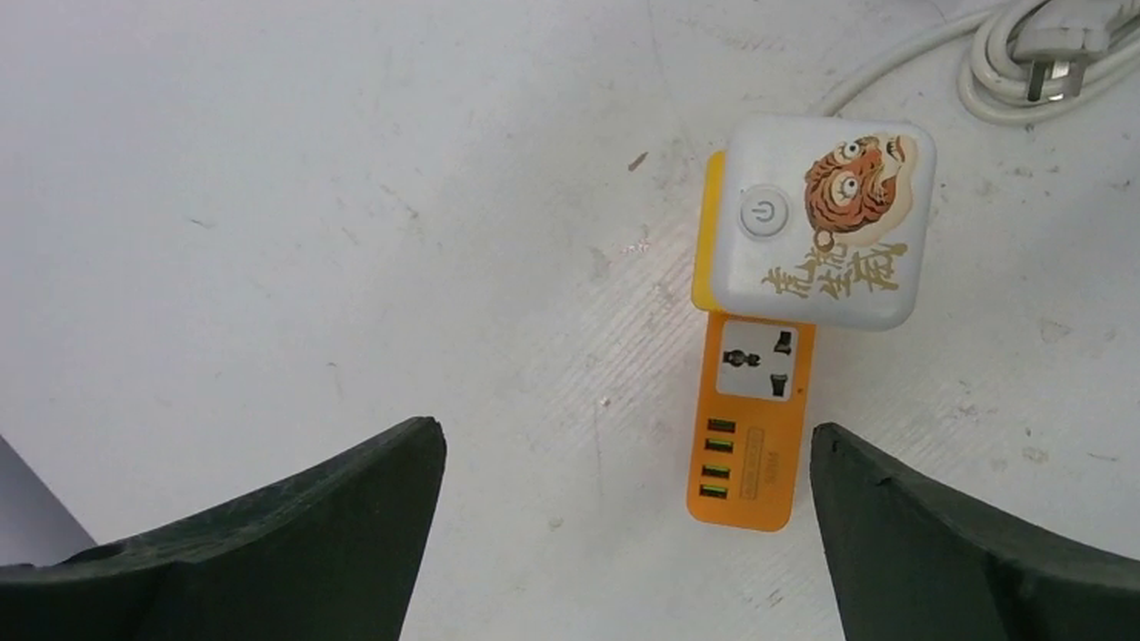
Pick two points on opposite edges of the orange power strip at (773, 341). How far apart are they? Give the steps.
Real size: about 4.8 cm
Edge pixels: (705, 340), (813, 343)
Size in pixels = sqrt((813 - 705)^2 + (343 - 340)^2) = 108 px
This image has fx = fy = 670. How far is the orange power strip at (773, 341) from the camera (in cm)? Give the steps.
Depth = focal length * real size / size in pixels = 670 * 4.8 / 108 = 29.8 cm
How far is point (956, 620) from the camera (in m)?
0.08
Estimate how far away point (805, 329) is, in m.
0.30
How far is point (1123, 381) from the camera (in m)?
0.31
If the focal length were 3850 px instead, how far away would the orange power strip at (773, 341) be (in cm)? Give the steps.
Depth = focal length * real size / size in pixels = 3850 * 4.8 / 108 = 171.1 cm
